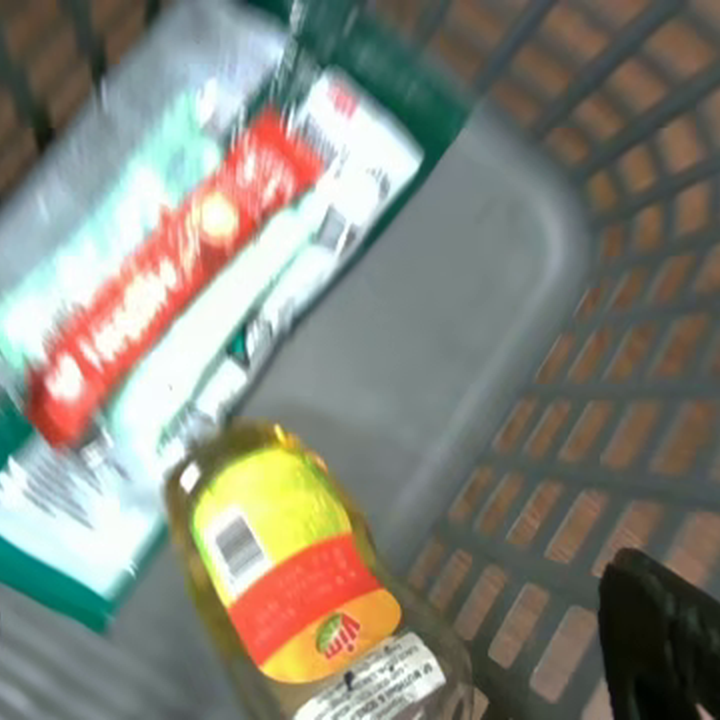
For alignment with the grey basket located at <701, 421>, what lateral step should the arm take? right 11.5 cm
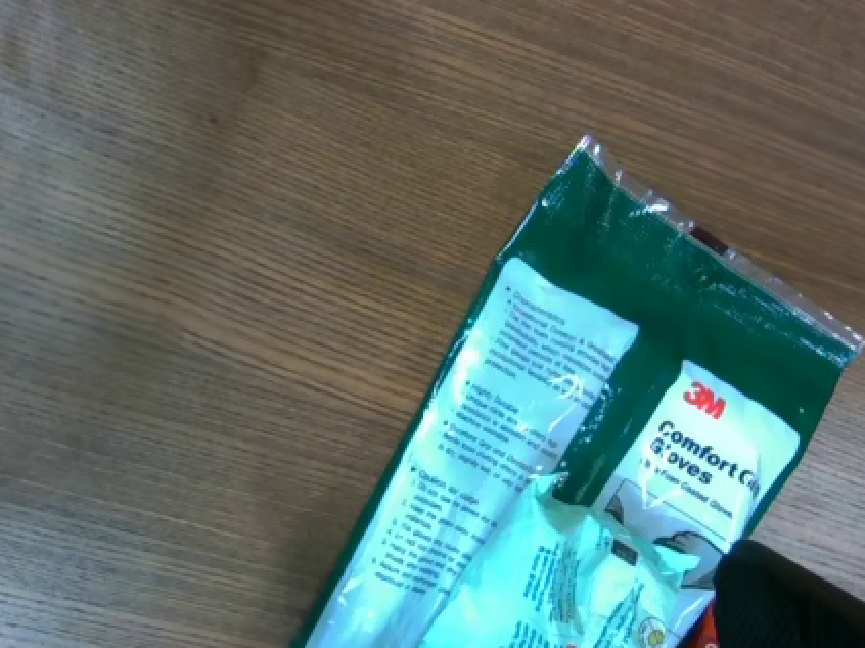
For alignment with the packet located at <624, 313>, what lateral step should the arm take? right 8.8 cm
